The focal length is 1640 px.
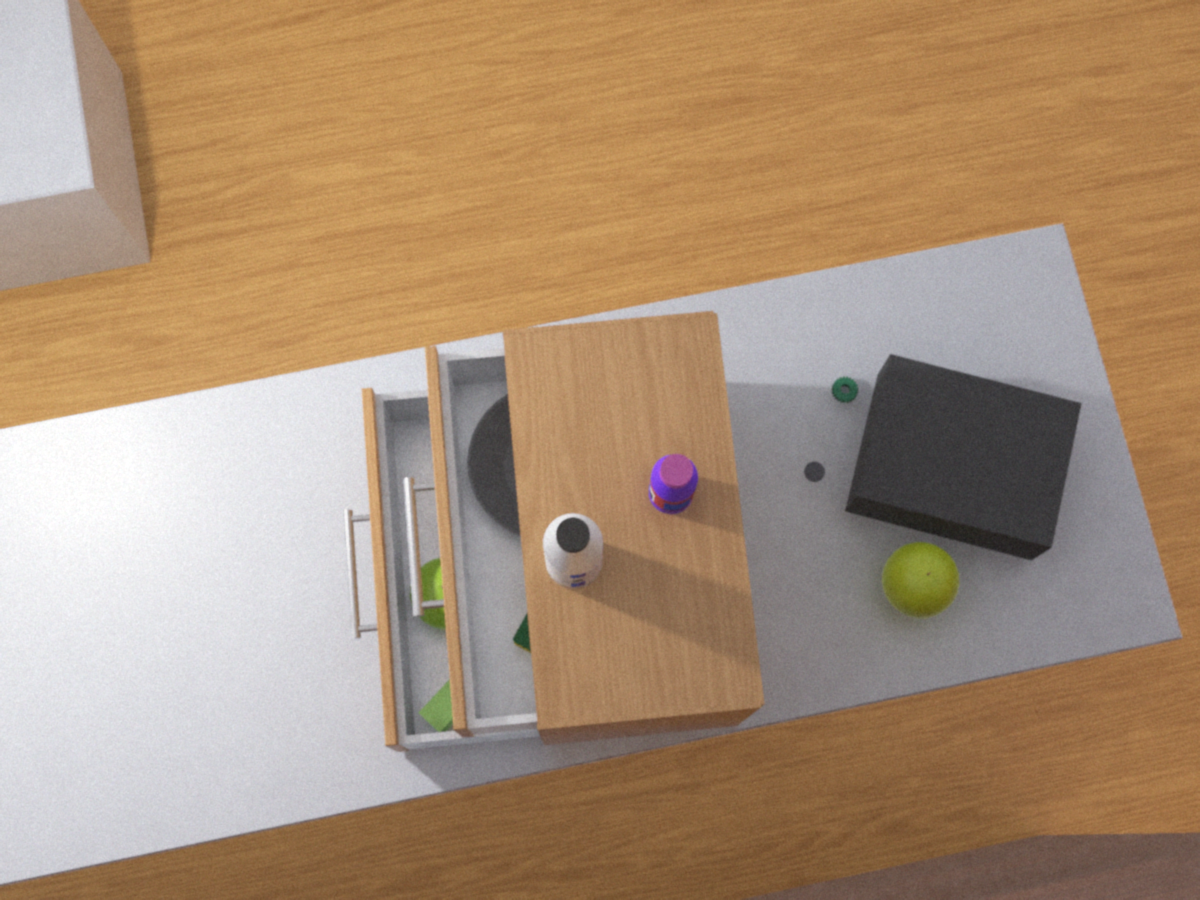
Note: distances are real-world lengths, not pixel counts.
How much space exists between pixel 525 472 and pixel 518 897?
1.185 metres

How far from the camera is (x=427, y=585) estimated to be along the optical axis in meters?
1.756

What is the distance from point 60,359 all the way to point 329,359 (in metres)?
0.453

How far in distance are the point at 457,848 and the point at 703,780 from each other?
15.89 inches

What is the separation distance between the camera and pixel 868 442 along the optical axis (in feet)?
5.899

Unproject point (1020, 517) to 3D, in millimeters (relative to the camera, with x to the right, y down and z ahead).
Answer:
(454, 73, 1771)

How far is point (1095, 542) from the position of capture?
1851 mm

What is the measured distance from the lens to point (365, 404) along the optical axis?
1754mm

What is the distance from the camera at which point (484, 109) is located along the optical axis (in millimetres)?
2882

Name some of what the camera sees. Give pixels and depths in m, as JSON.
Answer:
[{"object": "gear", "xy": [842, 395], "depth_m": 1.879}, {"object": "box", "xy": [964, 458], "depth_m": 1.786}]

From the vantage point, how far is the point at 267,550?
1.842 meters

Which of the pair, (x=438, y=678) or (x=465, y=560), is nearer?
(x=465, y=560)

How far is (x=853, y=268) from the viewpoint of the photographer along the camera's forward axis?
1.925 metres

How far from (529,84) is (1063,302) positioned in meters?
1.273

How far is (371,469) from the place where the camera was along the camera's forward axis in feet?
5.702

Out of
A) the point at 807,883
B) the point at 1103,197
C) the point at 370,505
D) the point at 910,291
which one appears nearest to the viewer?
the point at 370,505

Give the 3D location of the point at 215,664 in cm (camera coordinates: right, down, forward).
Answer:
(-42.4, 23.7, 181.2)

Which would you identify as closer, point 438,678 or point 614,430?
point 614,430
